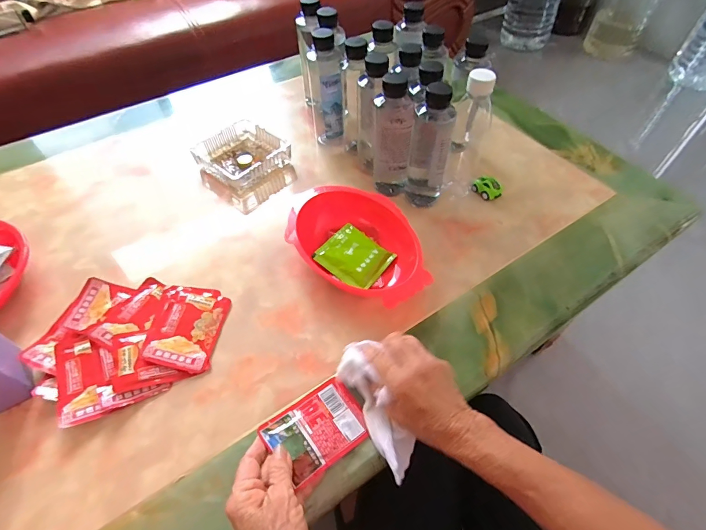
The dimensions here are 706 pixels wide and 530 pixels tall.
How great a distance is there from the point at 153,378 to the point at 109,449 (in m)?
0.076

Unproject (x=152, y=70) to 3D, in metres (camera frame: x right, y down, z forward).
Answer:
(-0.586, -0.567, 1.128)

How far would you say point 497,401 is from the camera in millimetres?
515

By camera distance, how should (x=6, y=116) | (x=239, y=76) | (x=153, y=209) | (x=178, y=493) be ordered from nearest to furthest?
(x=178, y=493) < (x=153, y=209) < (x=239, y=76) < (x=6, y=116)

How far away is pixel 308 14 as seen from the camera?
645mm

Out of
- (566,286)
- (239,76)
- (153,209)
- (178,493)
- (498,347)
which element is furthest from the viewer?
(239,76)

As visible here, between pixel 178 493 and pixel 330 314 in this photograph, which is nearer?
pixel 178 493

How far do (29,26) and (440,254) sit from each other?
55.41 inches

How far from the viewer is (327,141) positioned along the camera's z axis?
2.239ft

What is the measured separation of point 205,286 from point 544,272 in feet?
1.474

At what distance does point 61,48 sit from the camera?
1053 mm

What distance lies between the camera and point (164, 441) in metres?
0.394

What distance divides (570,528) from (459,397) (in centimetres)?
12.6

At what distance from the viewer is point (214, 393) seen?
0.421 metres

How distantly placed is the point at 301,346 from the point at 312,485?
0.145m

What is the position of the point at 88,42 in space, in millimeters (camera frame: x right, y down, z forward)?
(-729, -614, 1066)

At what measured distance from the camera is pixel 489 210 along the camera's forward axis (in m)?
0.591

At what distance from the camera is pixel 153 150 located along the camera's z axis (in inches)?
27.16

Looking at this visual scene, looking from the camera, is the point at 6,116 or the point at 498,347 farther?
the point at 6,116

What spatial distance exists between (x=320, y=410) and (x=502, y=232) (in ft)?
1.168

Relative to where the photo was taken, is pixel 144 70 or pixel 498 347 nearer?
pixel 498 347

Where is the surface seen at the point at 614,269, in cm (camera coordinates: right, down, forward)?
(35.1, 0.7, 51.7)

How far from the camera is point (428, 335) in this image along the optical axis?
0.465 metres
